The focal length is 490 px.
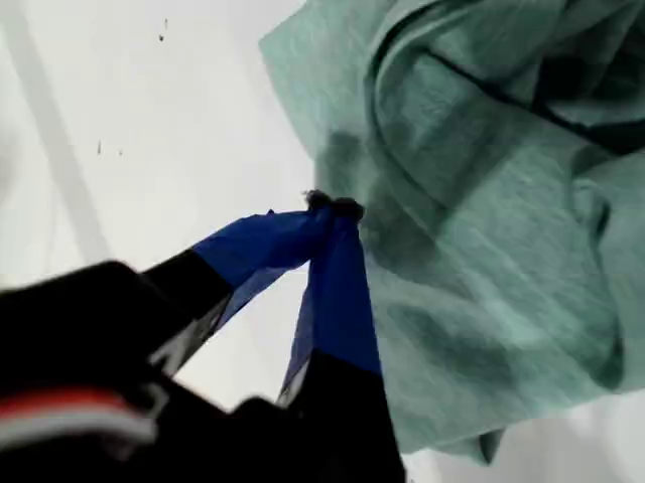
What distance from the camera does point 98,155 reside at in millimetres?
270

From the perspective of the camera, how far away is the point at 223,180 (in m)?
0.22

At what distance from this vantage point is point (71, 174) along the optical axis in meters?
0.29

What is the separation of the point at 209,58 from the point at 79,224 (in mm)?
142

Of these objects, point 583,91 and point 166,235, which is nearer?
point 583,91

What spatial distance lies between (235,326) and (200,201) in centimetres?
6.2

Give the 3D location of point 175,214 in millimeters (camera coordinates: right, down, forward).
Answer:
(-71, -13, 243)

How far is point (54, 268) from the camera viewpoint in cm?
32.0

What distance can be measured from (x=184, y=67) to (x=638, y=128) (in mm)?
177

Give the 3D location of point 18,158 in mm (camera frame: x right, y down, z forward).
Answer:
(-192, -53, 319)

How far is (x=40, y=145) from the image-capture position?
0.987 feet

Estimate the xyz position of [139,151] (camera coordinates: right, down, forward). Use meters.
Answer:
(-0.090, -0.046, 0.249)

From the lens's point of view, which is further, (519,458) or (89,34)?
(89,34)

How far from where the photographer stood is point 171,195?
24.2 cm

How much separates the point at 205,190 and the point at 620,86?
0.17m

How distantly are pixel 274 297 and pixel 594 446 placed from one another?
5.08 inches

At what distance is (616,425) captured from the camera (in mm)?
150

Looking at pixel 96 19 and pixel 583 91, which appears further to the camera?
pixel 96 19

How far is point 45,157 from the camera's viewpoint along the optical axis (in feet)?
0.98

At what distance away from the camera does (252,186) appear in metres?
0.21

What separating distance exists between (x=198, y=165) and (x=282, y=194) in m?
0.05
